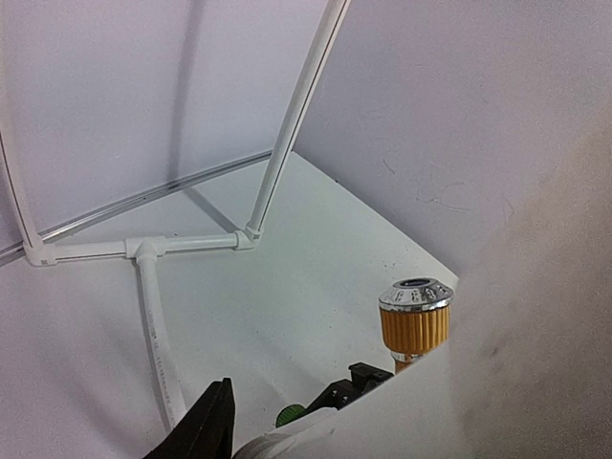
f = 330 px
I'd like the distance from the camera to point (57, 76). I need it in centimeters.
34.1 cm
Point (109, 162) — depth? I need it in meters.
0.515 m
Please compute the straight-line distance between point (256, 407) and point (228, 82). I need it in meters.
0.603 m
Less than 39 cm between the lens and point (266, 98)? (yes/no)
no
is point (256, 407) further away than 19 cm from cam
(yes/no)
yes
